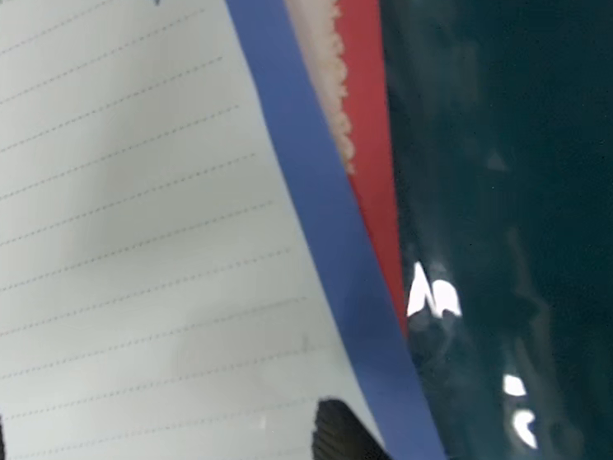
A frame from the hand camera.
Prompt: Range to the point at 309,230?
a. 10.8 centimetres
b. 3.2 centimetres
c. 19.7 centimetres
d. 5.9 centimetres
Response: a

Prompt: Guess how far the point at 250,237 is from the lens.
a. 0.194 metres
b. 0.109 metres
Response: b

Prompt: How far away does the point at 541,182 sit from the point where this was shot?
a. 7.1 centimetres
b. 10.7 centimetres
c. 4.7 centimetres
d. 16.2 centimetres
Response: b

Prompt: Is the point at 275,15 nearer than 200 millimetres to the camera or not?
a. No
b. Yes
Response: b

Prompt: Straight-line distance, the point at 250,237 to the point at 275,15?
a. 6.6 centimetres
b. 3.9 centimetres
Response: b

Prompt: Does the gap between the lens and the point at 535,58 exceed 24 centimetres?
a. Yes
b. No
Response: b

